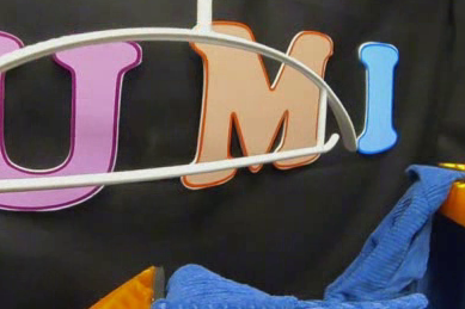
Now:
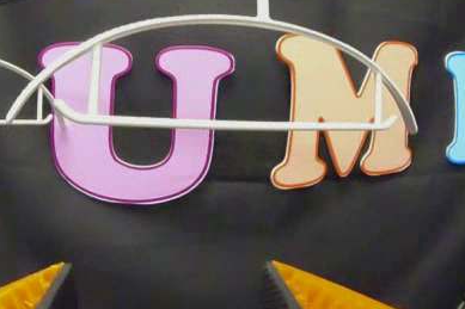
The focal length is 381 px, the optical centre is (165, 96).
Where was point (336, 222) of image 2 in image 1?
[247, 218]
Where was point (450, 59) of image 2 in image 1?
[363, 49]
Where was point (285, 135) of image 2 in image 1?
[195, 133]
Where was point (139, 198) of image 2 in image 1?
[40, 205]
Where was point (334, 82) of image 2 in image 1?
[249, 77]
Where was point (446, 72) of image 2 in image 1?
[359, 62]
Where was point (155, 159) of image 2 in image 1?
[54, 161]
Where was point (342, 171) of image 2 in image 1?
[253, 167]
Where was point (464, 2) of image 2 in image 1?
out of view
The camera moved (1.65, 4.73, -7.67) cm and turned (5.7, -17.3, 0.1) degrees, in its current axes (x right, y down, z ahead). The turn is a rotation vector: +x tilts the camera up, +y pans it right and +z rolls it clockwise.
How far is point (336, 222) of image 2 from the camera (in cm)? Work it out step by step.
Same point in image 1: (247, 218)
Lens distortion: too large to triangulate
Depth ≈ 64.6 cm
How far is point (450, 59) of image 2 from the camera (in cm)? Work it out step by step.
Same point in image 1: (363, 49)
Lens distortion: too large to triangulate
Depth ≈ 68.4 cm
